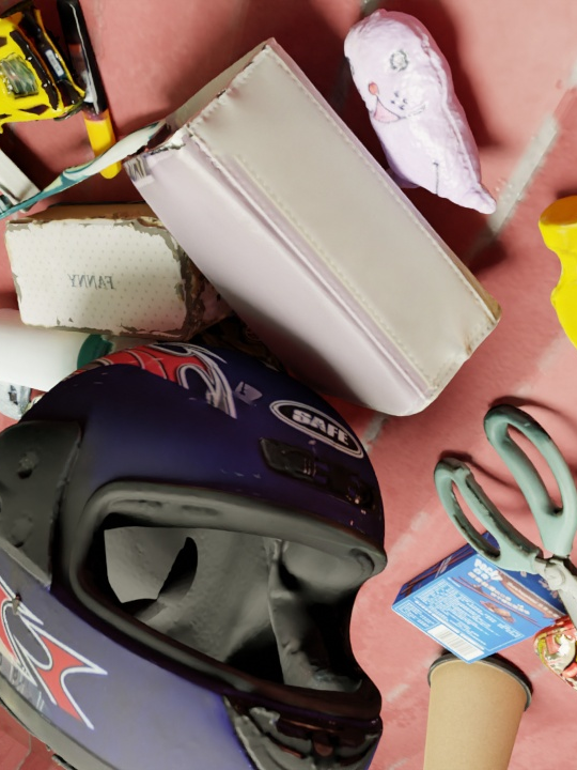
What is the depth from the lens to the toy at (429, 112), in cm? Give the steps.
Opposite edges: (390, 11), (455, 204)
Actual span across the view ~ 10.3 cm
Span in the image = sqrt((455 - 390)**2 + (204 - 11)**2) = 204 px
Focal length ~ 980 px
Distance from the camera = focal length * actual span / span in the image = 980 * 10.3 / 204 = 49.5 cm
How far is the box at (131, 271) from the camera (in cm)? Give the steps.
Opposite edges: (18, 310), (231, 310)
Actual span across the view ~ 15.0 cm
Span in the image = 231 - 18 = 213 px
Distance from the camera = focal length * actual span / span in the image = 980 * 15.0 / 213 = 69.0 cm
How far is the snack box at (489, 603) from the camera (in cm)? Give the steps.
Opposite edges: (392, 604), (565, 615)
Actual span across the view ~ 14.1 cm
Span in the image = sqrt((565 - 392)**2 + (615 - 604)**2) = 173 px
Distance from the camera = focal length * actual span / span in the image = 980 * 14.1 / 173 = 79.9 cm
